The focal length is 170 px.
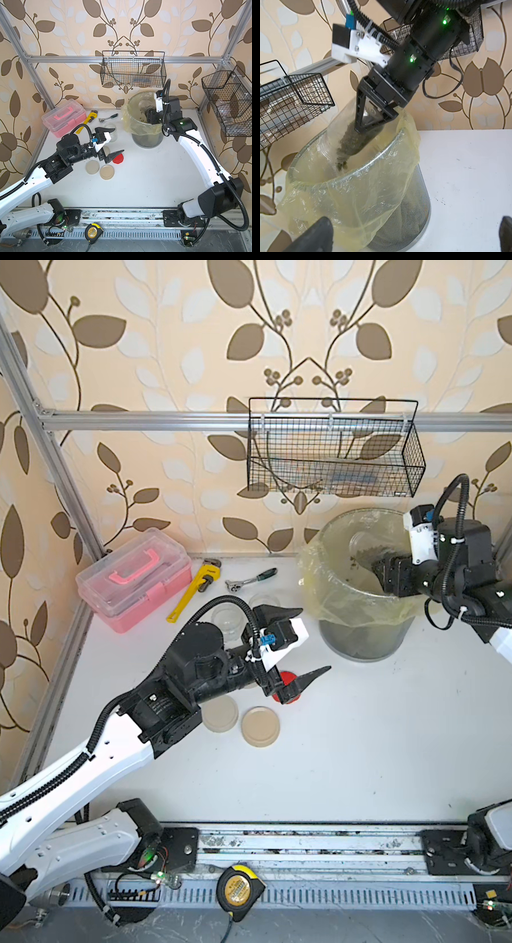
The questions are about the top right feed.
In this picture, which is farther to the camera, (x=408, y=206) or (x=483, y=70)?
(x=483, y=70)

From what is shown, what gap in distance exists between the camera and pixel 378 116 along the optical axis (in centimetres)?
27.3

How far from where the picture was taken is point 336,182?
26.9cm

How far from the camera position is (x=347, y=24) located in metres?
0.265

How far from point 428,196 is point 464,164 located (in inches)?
6.63

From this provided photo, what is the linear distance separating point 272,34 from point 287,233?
0.553m

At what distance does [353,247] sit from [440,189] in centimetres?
30.6

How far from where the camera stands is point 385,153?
0.915 ft

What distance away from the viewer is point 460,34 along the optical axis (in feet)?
0.699

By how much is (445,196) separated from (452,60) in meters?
0.467

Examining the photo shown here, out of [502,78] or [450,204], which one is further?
[502,78]

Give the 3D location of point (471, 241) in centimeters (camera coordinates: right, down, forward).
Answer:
(19.5, 24.6, 34.8)

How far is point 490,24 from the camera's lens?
496 millimetres

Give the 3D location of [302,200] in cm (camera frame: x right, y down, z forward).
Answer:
(-12.7, 11.1, 29.1)

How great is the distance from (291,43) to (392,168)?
529 mm

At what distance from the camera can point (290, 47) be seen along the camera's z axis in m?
0.594

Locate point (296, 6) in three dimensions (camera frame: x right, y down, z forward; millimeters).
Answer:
(-278, -359, 614)

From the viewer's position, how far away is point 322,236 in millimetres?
90

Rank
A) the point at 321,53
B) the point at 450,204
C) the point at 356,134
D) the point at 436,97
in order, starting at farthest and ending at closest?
the point at 436,97, the point at 321,53, the point at 450,204, the point at 356,134

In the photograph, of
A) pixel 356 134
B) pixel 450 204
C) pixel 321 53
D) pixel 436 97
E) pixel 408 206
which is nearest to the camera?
pixel 356 134

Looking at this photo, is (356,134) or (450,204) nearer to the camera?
(356,134)

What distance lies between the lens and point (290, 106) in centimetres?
58.2

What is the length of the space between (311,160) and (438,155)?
16.48 inches
